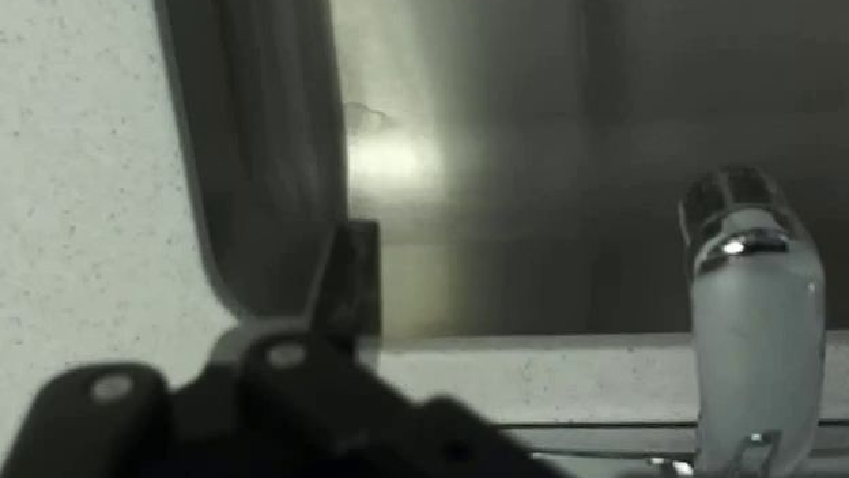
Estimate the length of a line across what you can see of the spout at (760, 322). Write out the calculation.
Physical size ≈ 2.6 cm
Endpoints: (690, 324), (824, 321)
Apparent size = √((824 − 690)² + (324 − 321)²) = 134 px
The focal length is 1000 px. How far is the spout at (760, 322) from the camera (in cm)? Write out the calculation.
Depth = focal length × physical size / apparent size = 1000 × 2.6 / 134 = 19.4 cm
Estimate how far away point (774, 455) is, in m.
0.233
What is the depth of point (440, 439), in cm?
9.4
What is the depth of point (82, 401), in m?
0.105
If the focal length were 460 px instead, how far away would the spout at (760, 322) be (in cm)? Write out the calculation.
Depth = focal length × physical size / apparent size = 460 × 2.6 / 134 = 8.9 cm
